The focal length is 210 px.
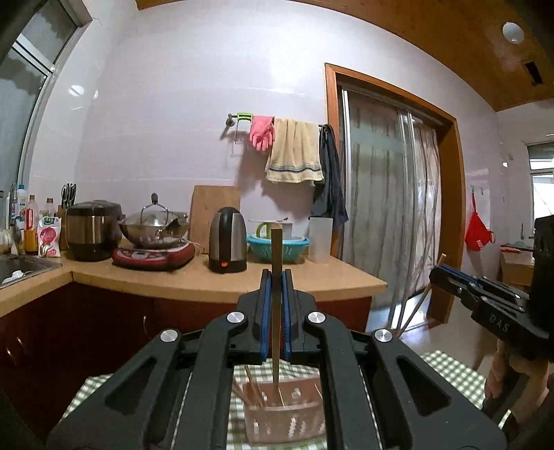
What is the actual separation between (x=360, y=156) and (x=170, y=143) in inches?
53.07

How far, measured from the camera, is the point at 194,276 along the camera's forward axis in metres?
0.66

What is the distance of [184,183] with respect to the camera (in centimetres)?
107.6

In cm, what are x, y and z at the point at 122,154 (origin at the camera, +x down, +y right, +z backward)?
(-42.1, -93.6, -99.7)

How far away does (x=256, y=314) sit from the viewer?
83mm

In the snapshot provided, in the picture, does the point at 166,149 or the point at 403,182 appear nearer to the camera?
the point at 166,149

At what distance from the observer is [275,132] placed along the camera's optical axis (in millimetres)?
1042

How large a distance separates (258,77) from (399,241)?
1.64m

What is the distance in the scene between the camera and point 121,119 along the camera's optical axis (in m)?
0.98

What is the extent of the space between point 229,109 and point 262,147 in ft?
1.18

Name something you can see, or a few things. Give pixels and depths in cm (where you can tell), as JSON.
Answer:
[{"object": "pale perforated utensil basket", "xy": [284, 419]}, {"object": "chopstick", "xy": [276, 312]}, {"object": "green checked table", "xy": [450, 370]}, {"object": "electric kettle", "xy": [228, 244], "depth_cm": 72.3}]

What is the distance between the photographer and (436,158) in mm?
1671

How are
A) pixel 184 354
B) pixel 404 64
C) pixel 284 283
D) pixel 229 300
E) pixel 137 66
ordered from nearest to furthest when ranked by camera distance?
pixel 184 354, pixel 284 283, pixel 229 300, pixel 137 66, pixel 404 64

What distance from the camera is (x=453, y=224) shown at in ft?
5.01

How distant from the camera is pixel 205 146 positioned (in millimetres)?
1088

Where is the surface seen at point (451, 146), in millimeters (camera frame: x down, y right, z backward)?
(-772, 1742, -1488)

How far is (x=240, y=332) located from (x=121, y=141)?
4.679 ft

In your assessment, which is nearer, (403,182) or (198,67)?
(198,67)
